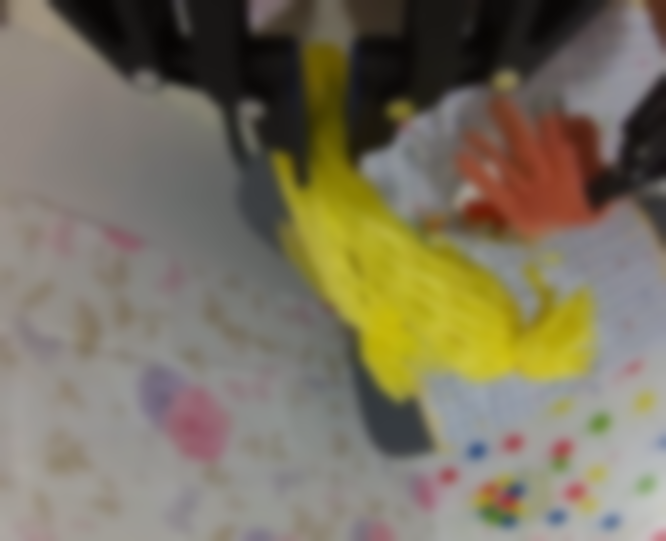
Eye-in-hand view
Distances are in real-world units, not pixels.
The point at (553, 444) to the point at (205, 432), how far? Around 74.9 centimetres.
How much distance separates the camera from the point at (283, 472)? Around 49.1 centimetres.
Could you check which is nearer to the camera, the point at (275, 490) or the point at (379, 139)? The point at (379, 139).
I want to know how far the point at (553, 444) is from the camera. Around 60.9 centimetres.
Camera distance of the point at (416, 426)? Around 56.5 centimetres.
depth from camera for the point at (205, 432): Around 42.7 centimetres.
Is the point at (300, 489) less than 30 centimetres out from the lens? No.
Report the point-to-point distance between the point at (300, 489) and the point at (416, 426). Around 23.4 centimetres.
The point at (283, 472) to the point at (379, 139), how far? Around 55.5 centimetres.
